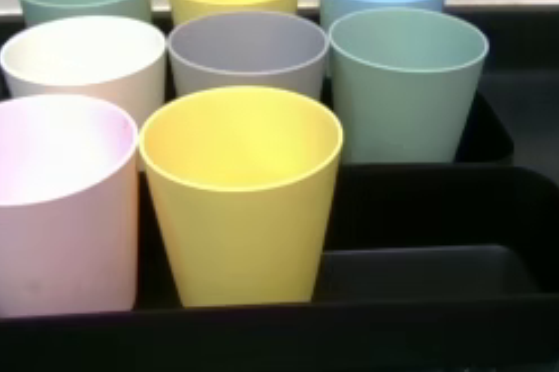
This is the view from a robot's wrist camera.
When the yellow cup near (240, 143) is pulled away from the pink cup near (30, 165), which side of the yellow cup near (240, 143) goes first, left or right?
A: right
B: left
A
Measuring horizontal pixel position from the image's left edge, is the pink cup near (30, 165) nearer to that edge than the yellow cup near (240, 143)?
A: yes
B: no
A
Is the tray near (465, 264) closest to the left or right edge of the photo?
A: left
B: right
B
